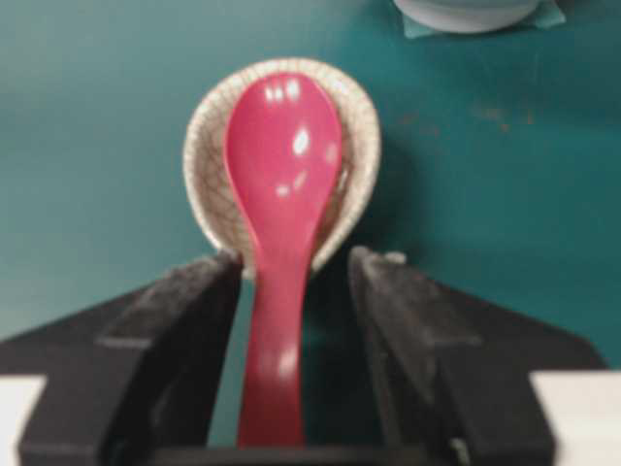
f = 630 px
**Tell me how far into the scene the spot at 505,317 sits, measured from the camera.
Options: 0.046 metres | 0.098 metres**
0.098 metres

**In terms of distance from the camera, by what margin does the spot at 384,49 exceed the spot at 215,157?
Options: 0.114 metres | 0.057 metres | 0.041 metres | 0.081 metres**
0.057 metres

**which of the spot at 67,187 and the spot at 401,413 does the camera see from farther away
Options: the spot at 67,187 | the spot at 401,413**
the spot at 67,187

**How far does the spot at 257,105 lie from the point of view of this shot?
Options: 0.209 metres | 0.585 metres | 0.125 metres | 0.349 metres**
0.209 metres

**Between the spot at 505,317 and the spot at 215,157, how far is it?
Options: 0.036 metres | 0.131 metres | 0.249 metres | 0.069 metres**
0.131 metres

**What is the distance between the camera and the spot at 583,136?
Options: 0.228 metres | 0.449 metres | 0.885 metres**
0.228 metres

